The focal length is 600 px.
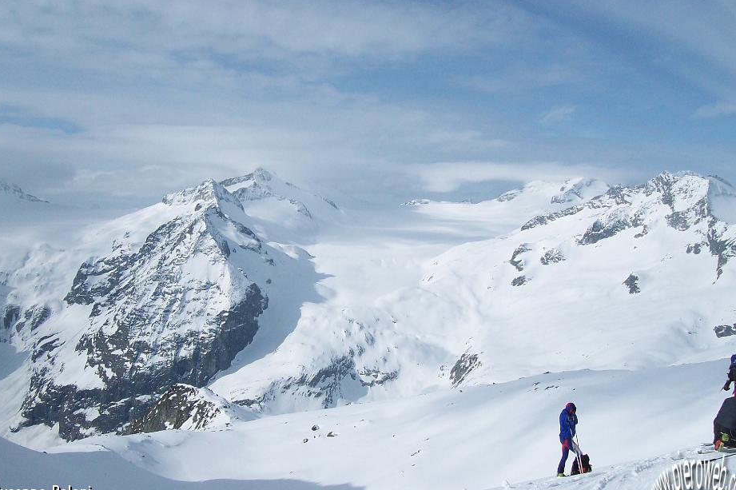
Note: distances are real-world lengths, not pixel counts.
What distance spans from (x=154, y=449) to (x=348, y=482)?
69.5 feet

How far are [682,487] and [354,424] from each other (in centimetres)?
5032

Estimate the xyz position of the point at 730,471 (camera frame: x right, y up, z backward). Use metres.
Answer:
(7.77, -4.86, -12.74)

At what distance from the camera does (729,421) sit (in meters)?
14.8

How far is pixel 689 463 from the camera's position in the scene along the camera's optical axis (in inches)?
517

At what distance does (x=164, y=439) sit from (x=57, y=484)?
2438cm

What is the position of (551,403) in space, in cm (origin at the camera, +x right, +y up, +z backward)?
(1345, -1160, -4351)

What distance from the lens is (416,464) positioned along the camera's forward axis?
1708 inches

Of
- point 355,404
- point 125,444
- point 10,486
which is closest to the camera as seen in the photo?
point 10,486

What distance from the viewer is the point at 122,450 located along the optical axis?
53.4m

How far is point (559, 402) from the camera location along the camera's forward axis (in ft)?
141

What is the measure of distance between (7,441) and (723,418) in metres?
38.5

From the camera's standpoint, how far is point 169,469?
53.4 m

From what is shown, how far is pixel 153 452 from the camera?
56.0 metres

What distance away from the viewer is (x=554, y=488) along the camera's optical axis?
16.5m

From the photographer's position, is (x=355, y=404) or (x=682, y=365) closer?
(x=682, y=365)

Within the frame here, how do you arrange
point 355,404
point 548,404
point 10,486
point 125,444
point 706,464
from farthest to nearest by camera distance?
1. point 355,404
2. point 125,444
3. point 548,404
4. point 10,486
5. point 706,464

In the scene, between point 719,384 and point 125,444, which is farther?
point 125,444

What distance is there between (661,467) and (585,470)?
585 centimetres

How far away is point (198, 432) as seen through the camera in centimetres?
6520

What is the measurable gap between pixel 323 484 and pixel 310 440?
10702mm

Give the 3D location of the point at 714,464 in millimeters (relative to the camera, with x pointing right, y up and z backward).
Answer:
(7587, -4797, -12982)

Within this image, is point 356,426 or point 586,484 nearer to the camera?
point 586,484
